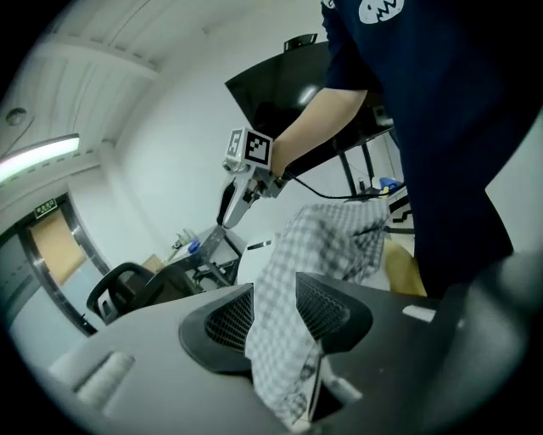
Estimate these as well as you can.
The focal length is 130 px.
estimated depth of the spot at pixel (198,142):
107.2 cm
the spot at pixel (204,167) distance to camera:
117.5 cm
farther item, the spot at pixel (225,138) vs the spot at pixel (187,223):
the spot at pixel (187,223)
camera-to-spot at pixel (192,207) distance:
135.6 cm
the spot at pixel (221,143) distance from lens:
107.8 cm
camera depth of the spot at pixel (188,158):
113.7 cm
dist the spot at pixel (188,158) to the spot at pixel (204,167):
22.0 cm
